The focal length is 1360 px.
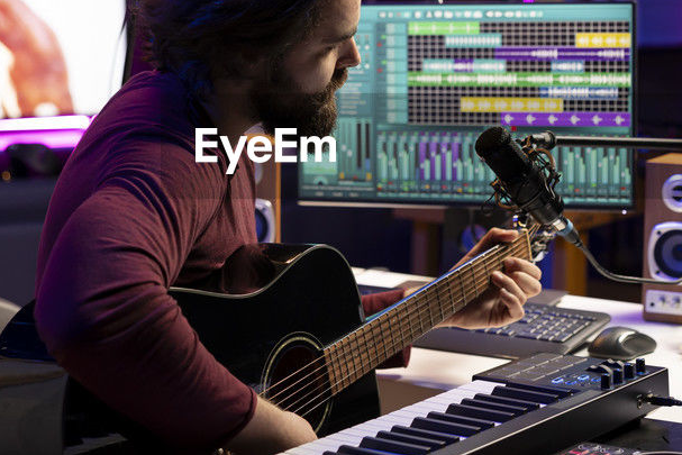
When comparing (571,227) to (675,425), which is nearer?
(675,425)

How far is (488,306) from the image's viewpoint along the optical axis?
199cm

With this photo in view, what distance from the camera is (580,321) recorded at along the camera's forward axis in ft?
6.96

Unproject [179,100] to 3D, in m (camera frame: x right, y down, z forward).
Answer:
(-0.19, -0.15, 1.62)

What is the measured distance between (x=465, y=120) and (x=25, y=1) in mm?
2665

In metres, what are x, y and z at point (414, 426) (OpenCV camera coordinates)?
(0.07, 0.20, 1.38)

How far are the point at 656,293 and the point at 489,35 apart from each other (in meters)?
0.57

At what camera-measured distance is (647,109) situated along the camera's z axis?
4.71 metres

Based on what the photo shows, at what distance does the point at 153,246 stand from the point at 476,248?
64 cm

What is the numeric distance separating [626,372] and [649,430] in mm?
74

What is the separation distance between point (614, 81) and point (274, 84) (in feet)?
3.01

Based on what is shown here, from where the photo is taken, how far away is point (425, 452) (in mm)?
1292

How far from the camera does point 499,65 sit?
2.47 m

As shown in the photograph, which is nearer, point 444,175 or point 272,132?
point 272,132

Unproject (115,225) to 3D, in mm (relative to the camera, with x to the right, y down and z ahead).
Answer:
(-236, -3, 1427)

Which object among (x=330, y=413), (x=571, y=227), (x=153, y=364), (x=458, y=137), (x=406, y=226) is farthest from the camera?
(x=406, y=226)

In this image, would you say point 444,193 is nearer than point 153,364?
No

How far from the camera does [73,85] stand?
189 inches

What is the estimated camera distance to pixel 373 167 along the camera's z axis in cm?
255

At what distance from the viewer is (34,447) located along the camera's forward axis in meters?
1.43

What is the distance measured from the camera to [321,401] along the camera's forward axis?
168cm

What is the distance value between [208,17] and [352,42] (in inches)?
8.9

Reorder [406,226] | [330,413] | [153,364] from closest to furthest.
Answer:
[153,364], [330,413], [406,226]
